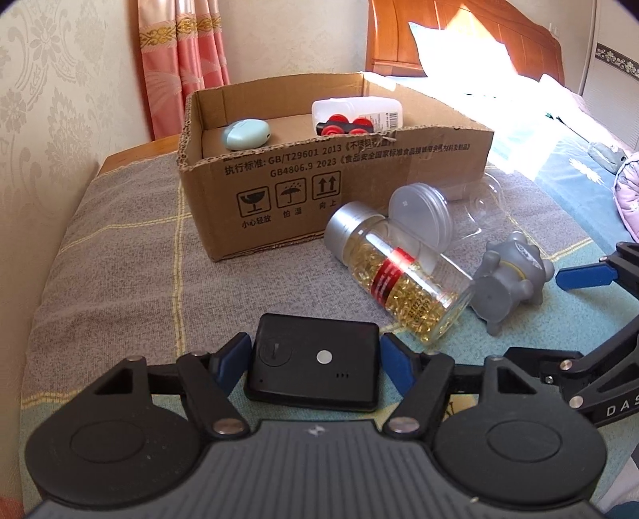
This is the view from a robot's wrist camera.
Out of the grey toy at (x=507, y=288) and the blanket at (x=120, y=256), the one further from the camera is the blanket.
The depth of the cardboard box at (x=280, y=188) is 17.8 centimetres.
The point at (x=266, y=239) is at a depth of 20.5 centimetres.
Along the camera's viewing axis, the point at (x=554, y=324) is 16.6 centimetres out.
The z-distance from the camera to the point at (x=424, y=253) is 15.2 centimetres.
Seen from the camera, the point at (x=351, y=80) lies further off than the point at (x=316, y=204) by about 16.7 centimetres.
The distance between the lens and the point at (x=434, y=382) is 7.9 centimetres.
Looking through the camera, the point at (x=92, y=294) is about 17.3 centimetres away.
